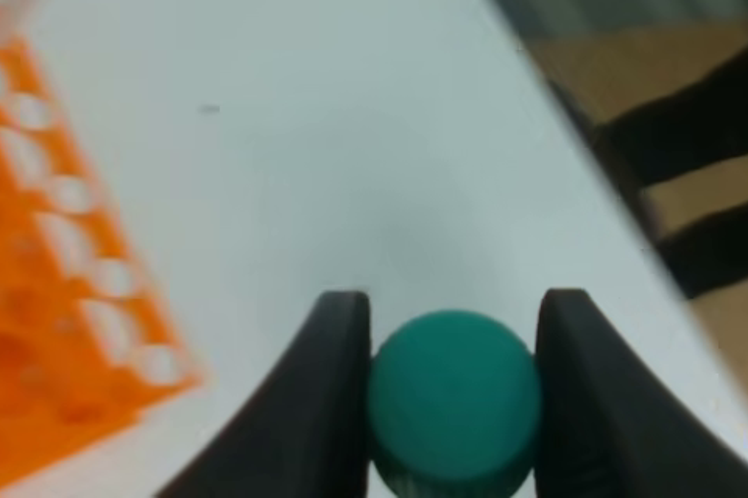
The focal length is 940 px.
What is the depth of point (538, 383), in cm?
11.2
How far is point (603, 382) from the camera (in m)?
0.095
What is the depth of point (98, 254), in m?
0.360
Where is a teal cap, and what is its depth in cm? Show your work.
Position in the image: (455, 397)
Endpoints: (368, 403), (539, 403)
Size in pixels = 539 - 368 = 171 px
Physical size ≈ 2.0 cm
Depth = focal length · physical size / size in pixels = 940 · 2.0 / 171 = 11.0 cm
